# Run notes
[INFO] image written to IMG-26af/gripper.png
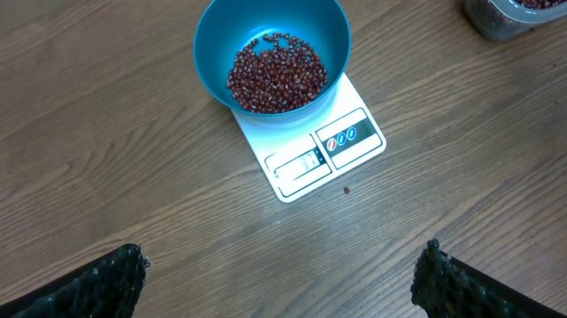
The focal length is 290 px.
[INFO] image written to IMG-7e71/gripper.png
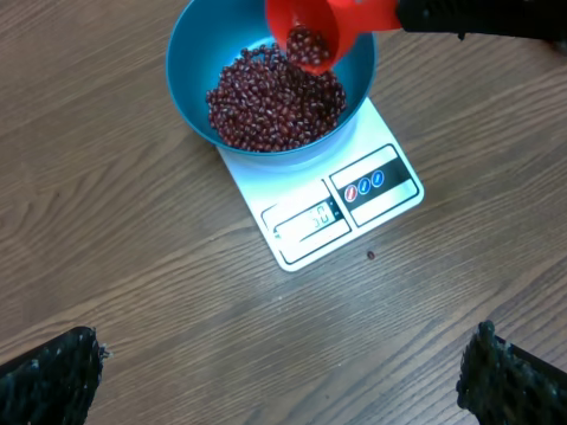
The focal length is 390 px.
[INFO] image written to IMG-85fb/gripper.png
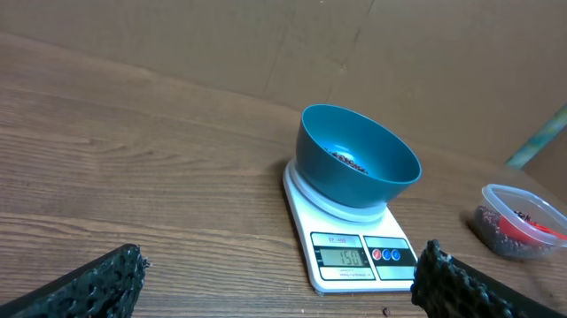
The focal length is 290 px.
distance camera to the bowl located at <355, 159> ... 45 cm
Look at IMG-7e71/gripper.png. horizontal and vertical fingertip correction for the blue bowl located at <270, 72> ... 2 cm to the left, 3 cm up
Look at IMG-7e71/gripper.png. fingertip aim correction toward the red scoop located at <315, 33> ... 2 cm to the right, 7 cm up
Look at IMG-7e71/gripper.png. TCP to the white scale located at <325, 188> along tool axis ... 26 cm
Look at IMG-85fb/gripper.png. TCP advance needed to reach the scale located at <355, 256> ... 17 cm
